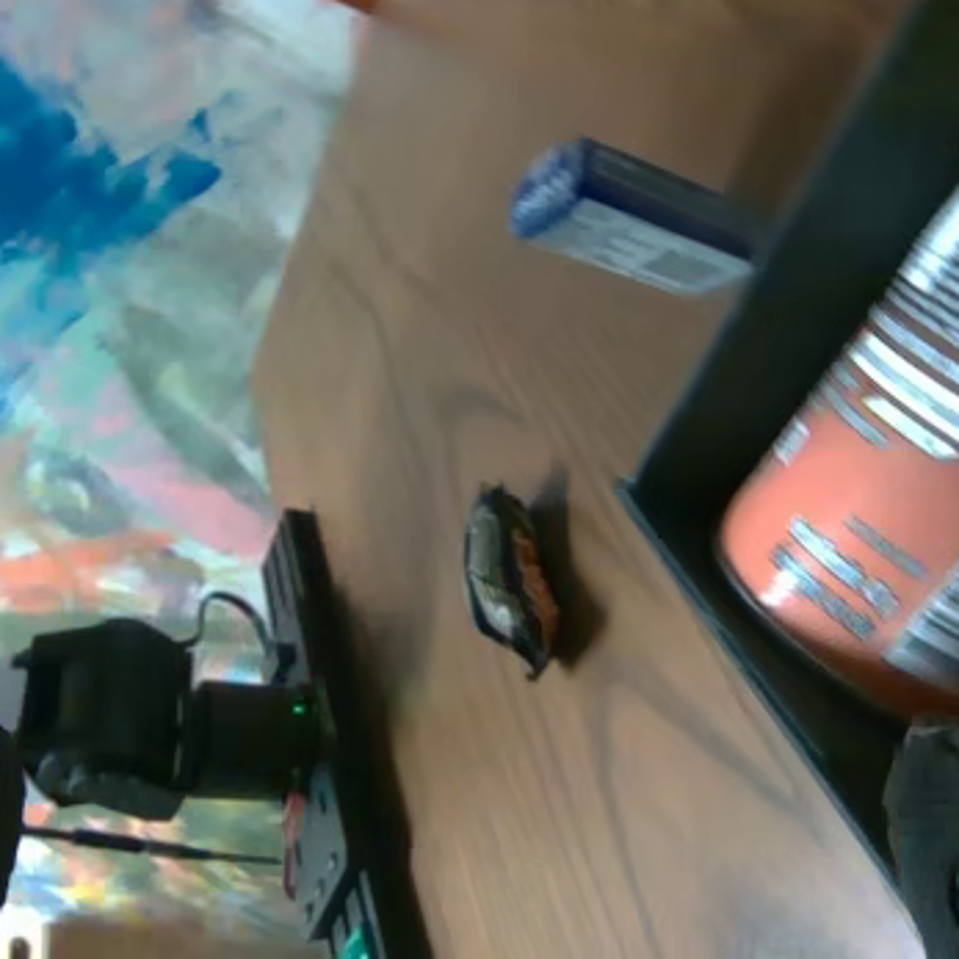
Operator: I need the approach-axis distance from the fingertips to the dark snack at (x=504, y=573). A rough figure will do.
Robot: Approximately 229 mm
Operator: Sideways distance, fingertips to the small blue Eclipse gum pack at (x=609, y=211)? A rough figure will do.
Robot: Right: 46 mm
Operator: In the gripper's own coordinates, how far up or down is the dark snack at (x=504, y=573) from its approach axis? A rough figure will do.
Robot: Down: 116 mm
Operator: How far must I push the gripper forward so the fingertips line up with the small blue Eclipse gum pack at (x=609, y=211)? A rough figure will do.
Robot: Approximately 202 mm
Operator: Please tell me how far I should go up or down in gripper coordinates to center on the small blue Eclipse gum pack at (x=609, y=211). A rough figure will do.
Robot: Up: 27 mm
